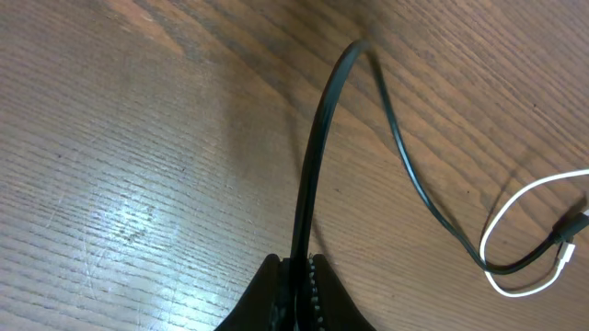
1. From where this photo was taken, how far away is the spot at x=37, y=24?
I'd say 0.150 m.
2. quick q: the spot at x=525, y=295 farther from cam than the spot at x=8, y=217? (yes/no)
yes
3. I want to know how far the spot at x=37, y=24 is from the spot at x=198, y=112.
Looks like 0.088 m.
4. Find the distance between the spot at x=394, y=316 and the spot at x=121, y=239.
Straight line: 0.207 m.
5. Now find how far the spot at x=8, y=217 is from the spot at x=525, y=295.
Estimated: 0.392 m.
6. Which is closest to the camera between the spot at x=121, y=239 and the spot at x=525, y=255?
That's the spot at x=121, y=239.
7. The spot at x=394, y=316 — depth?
I'd say 0.237 m.
